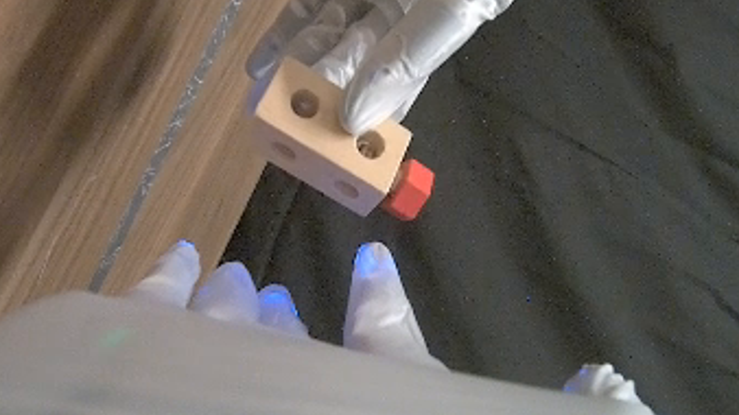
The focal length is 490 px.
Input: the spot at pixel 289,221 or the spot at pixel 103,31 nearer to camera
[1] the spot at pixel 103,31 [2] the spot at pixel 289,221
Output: 1
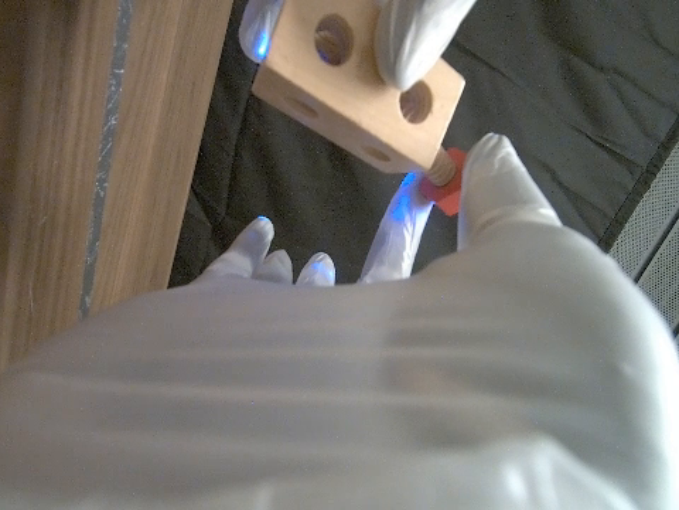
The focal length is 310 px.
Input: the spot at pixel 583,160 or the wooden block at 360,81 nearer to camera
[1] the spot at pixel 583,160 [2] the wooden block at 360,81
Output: 2
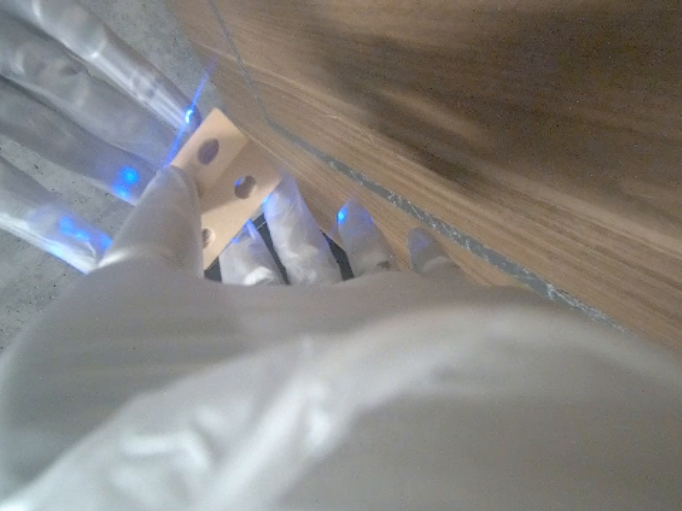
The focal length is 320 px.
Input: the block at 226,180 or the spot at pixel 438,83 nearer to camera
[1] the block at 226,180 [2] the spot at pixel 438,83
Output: 1
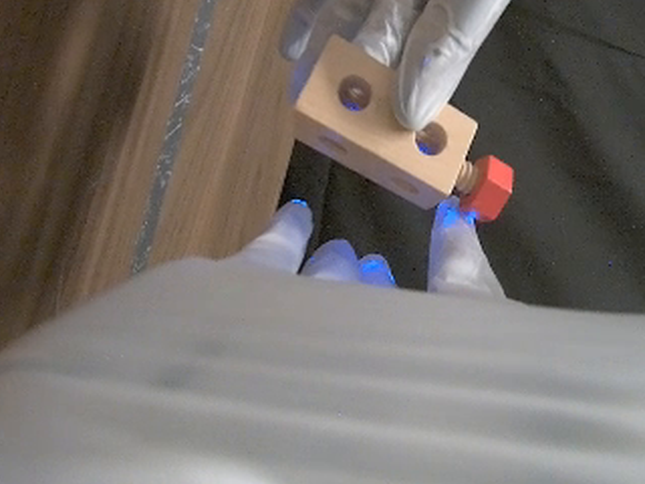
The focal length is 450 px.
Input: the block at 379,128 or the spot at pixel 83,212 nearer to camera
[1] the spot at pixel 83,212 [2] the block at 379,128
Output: 2
